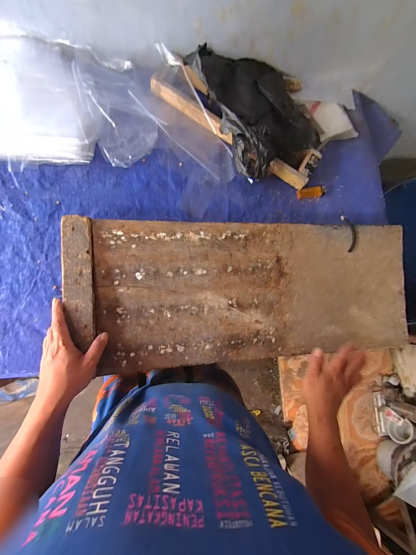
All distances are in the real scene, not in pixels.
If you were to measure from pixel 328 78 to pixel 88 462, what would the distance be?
0.933 m

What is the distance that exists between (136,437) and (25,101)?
649 millimetres

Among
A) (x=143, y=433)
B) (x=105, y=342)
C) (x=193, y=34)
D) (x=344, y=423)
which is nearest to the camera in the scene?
(x=143, y=433)

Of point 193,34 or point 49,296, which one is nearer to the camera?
point 49,296

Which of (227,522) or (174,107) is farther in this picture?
(174,107)

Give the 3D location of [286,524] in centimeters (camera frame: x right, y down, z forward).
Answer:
(6.7, 21.4, 18.6)

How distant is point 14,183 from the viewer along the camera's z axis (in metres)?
0.482

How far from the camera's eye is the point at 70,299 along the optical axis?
408mm

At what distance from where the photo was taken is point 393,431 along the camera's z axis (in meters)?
1.362

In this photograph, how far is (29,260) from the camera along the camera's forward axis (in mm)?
461

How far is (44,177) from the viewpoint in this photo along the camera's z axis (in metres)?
0.493

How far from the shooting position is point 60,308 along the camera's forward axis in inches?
15.66

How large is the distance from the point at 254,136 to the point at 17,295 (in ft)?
1.926

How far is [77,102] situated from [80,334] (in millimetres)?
485

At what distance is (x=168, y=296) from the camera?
0.467 metres

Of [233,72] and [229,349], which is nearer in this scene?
[229,349]

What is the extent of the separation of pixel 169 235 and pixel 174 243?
0.019 m

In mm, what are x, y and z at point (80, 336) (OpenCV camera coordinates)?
(-226, 107, 400)

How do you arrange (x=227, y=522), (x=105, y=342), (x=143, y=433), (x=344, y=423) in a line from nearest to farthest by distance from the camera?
1. (x=227, y=522)
2. (x=143, y=433)
3. (x=105, y=342)
4. (x=344, y=423)

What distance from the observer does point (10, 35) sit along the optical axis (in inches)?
20.74

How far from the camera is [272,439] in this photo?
125.1 cm

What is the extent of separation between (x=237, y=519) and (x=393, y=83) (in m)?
1.060

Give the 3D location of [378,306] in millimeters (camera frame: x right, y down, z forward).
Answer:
(415, 74, 573)
